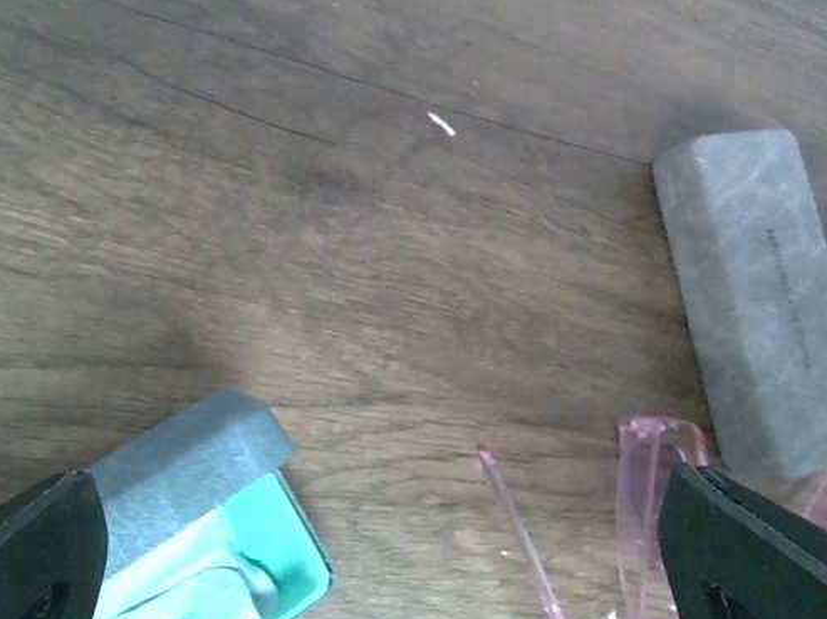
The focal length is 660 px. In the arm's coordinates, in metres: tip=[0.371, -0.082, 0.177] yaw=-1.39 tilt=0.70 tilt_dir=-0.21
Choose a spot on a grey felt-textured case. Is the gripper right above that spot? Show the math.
Grey felt-textured case: pixel (769, 326)
Where the gripper would land: (284, 462)
Offset right in the image ≈ 0.227 m
Offset up in the image ≈ 0.049 m
Image right, in the arm's axes = (cos(yaw), sin(yaw)) = (cos(-1.39), sin(-1.39)) = (0.180, -0.984)
Image up, in the arm's axes = (-sin(yaw), cos(yaw)) = (0.984, 0.180)
Move = offset right * image right + offset up * image up = 0.227 * (0.180, -0.984) + 0.049 * (0.984, 0.180) = (0.089, -0.215) m
New position = tip + move = (0.371, -0.082) + (0.089, -0.215) = (0.460, -0.297) m
Length of the move = sqrt(0.089^2 + (-0.215)^2) = 0.233 m
Lined up (within 0.02 m)? 0.233 >= 0.02, so no
